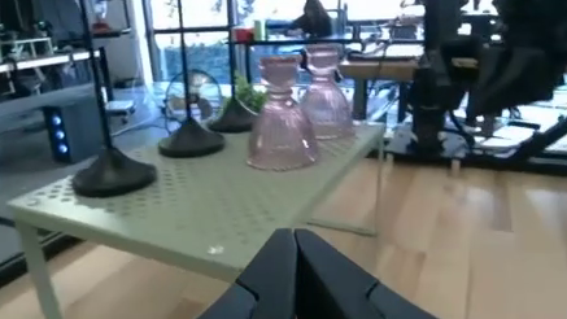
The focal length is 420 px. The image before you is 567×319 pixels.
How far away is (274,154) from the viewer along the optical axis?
1.226 feet

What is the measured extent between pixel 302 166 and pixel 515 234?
0.355 meters

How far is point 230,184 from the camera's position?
0.349m

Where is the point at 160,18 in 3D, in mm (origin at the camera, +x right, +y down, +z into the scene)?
(-1164, -1324, 3946)

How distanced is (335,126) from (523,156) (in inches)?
18.38

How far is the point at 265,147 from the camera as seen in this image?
1.230 feet

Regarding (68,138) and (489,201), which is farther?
(68,138)

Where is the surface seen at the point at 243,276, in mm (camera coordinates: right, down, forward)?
(-8, 22, 77)

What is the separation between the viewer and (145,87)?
13.409 ft

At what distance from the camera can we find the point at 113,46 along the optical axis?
4013 millimetres

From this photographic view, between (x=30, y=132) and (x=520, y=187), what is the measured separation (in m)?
4.260

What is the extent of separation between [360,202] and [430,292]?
0.230 metres

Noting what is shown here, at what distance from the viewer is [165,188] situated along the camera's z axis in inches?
13.50

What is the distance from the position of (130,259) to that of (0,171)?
3.037 meters

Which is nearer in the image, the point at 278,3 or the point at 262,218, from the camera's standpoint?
the point at 262,218

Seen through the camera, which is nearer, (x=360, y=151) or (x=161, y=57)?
(x=360, y=151)

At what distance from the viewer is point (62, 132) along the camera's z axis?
3150 millimetres

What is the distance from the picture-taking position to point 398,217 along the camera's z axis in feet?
2.031

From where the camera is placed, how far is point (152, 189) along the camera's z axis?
34.0 cm

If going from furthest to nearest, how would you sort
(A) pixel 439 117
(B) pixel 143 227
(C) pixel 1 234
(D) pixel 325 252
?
(C) pixel 1 234 > (A) pixel 439 117 > (B) pixel 143 227 > (D) pixel 325 252

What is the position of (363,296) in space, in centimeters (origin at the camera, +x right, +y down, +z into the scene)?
(1.3, 2.3, 6.9)

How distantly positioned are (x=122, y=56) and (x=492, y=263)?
412.4 centimetres

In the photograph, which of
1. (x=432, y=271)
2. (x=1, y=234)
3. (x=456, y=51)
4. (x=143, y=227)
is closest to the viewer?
(x=143, y=227)
